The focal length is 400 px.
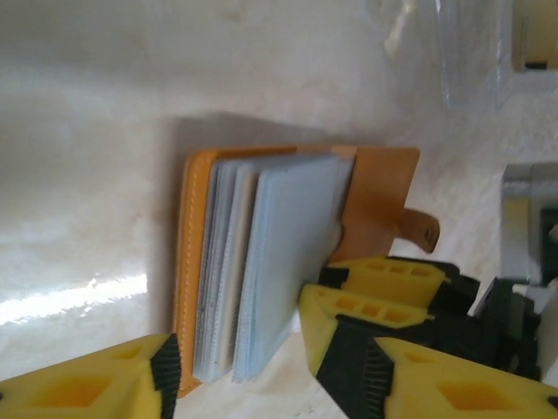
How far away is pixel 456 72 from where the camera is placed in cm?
26.0

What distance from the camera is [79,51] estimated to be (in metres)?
0.111

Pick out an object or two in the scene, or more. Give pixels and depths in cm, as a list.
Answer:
- orange cover (376, 198): 22.0 cm

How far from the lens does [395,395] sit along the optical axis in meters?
0.075

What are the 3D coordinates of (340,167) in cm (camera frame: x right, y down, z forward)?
(2.9, -2.0, 19.0)

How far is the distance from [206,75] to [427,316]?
129 mm

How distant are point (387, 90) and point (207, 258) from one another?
0.138m

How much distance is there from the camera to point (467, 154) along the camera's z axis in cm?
31.6

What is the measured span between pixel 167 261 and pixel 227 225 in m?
0.030

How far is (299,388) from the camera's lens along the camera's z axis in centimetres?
24.5

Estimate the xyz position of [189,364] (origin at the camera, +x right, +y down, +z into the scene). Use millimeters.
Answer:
(-37, 64, 161)

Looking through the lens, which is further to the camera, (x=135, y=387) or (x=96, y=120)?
(x=96, y=120)

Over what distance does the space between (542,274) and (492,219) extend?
0.296 metres

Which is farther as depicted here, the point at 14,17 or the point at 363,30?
the point at 363,30

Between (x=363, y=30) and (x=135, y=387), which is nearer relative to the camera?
(x=135, y=387)

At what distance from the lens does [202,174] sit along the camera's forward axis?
13.5 centimetres

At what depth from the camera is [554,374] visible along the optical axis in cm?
14.5

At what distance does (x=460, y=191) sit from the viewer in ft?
1.078
